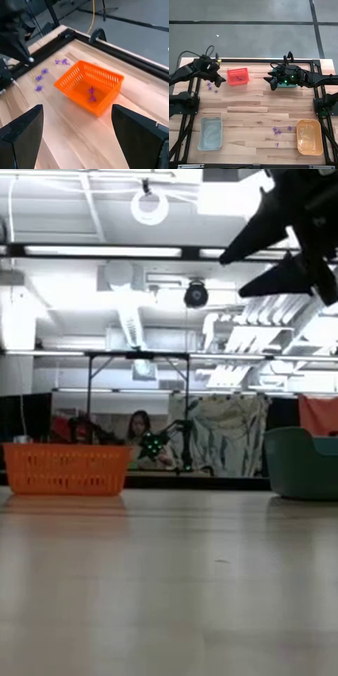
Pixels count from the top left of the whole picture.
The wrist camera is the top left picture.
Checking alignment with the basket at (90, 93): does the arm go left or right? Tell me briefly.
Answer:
Right, no doubt.
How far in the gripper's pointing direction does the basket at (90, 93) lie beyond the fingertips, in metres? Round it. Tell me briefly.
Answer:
I'd say 0.29m.
